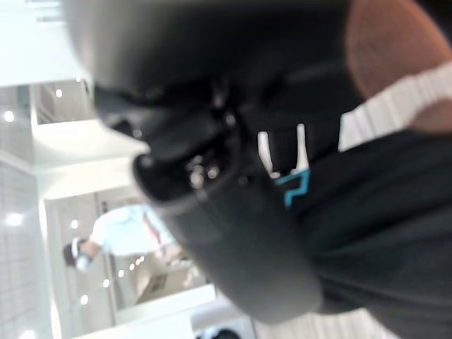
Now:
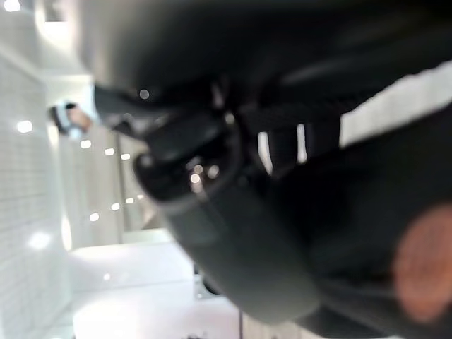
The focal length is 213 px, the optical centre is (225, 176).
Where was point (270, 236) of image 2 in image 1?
moved
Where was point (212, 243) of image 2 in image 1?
on the gripper
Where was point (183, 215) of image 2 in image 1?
on the gripper
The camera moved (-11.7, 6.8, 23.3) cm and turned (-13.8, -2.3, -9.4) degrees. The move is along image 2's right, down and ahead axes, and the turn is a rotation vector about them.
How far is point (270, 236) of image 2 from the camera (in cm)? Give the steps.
Match in image 1: it moved, so can't triangulate
Depth ≈ 7.3 cm
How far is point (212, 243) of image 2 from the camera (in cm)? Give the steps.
Match in image 1: it moves with the camera, so can't triangulate
Depth ≈ 7.1 cm
